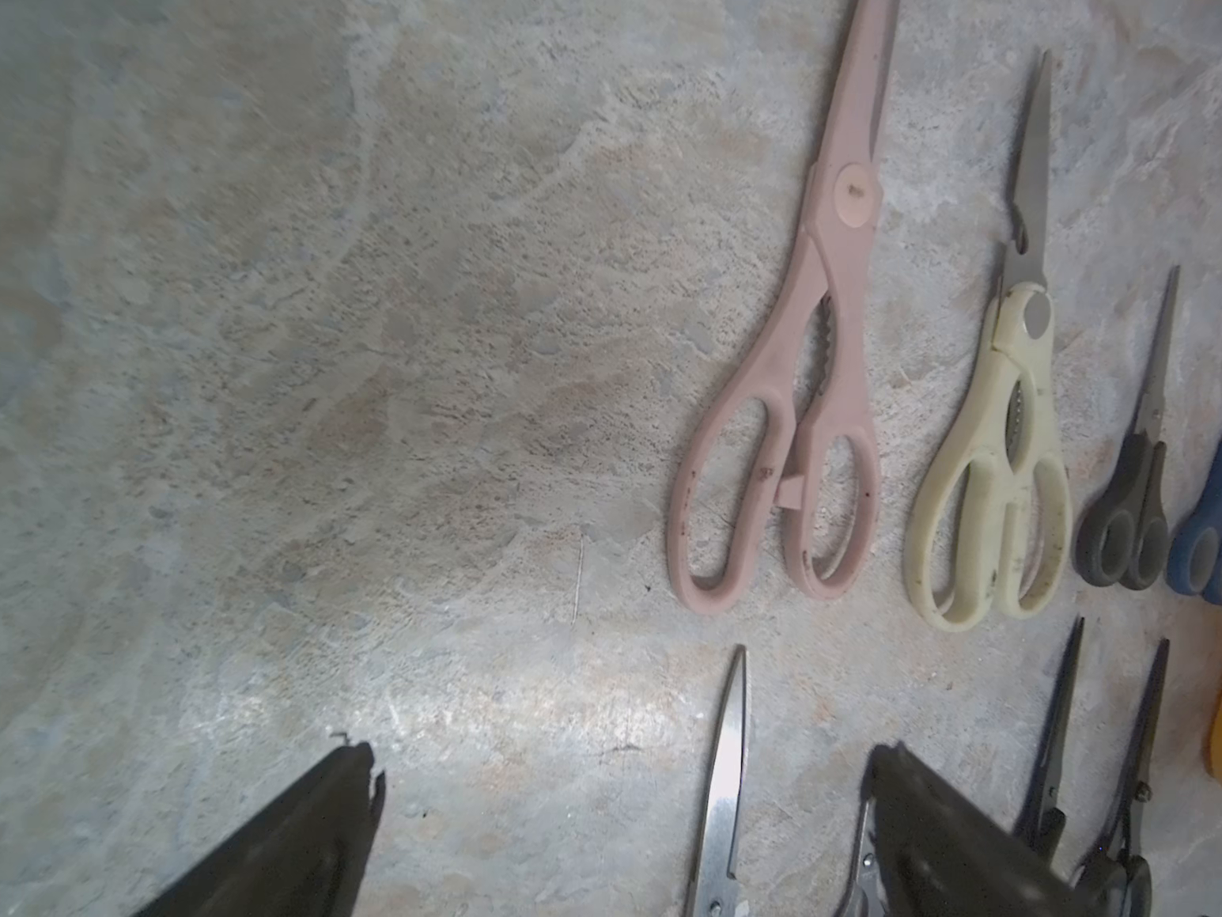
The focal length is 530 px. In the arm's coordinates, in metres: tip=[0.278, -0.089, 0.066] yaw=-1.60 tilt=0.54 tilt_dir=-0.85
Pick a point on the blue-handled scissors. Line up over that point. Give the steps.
Blue-handled scissors: at (1211, 558)
Going straight down, the gripper lands at: (545, 640)
Offset right in the image ≈ 0.338 m
Offset up in the image ≈ -0.013 m (as if seen from straight overhead; perspective puts the point's pixel above the landing spot)
Image right, in the arm's axes = (cos(yaw), sin(yaw)) = (cos(-1.60), sin(-1.60)) = (-0.029, -1.000)
Image up, in the arm's axes = (-sin(yaw), cos(yaw)) = (1.000, -0.029)
Move = offset right × image right + offset up × image up = 0.338 × (-0.029, -1.000) + (-0.013) × (1.000, -0.029) = (-0.023, -0.338) m
New position = tip + move = (0.278, -0.089) + (-0.023, -0.338) = (0.255, -0.427) m
Length of the move = √((-0.023)² + (-0.338)²) = 0.339 m
Lined up before the move (within 0.02 m)? 0.339 ≥ 0.02, so no
